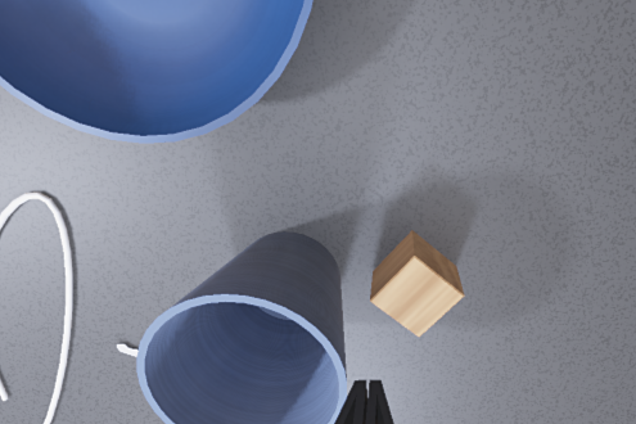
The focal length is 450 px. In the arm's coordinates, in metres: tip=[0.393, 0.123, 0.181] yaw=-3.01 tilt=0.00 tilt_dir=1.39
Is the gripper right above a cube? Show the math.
Cube: at (415, 284)
Where the gripper would land: (380, 248)
Error right in the image ≈ 0.017 m
Error up in the image ≈ -0.005 m
Image right, in the arm's axes = (cos(yaw), sin(yaw)) = (cos(-3.01), sin(-3.01)) = (-0.991, -0.131)
Image up, in the arm's axes = (-sin(yaw), cos(yaw)) = (0.131, -0.991)
Move = error right × image right + error up × image up = 0.017 × (-0.991, -0.131) + (-0.005) × (0.131, -0.991) = (-0.018, 0.003) m
Goal = tip + move = (0.393, 0.123) + (-0.018, 0.003) = (0.375, 0.126) m
Distance to move = √((-0.018)² + 0.003²) = 0.018 m
Lined up (within 0.02 m)? 0.018 < 0.02, so yes
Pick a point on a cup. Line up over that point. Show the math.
Cup: at (252, 352)
Where the gripper would land: (380, 248)
Error right in the image ≈ -0.067 m
Error up in the image ≈ -0.044 m
Image right, in the arm's axes = (cos(yaw), sin(yaw)) = (cos(-3.01), sin(-3.01)) = (-0.991, -0.131)
Image up, in the arm's axes = (-sin(yaw), cos(yaw)) = (0.131, -0.991)
Move = error right × image right + error up × image up = -0.067 × (-0.991, -0.131) + (-0.044) × (0.131, -0.991) = (0.061, 0.052) m
Goal = tip + move = (0.393, 0.123) + (0.061, 0.052) = (0.454, 0.175) m
Distance to move = √(0.061² + 0.052²) = 0.080 m
Lined up already (within 0.02 m)? 0.080 ≥ 0.02, so no
